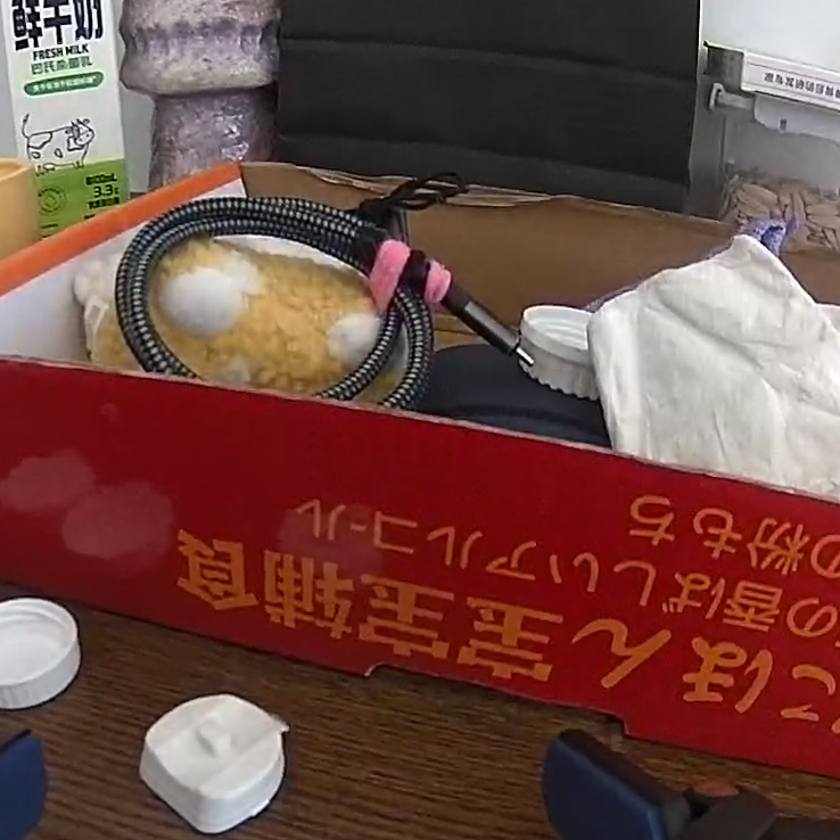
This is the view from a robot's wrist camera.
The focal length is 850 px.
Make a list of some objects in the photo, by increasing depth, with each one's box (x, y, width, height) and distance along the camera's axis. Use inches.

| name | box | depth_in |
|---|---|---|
| white round bottle cap | [140, 694, 147, 140] | 6.3 |
| black coiled cable | [115, 197, 319, 212] | 9.2 |
| yellow plush toy | [74, 237, 307, 157] | 9.2 |
| white round bottle cap | [520, 305, 79, 95] | 9.3 |

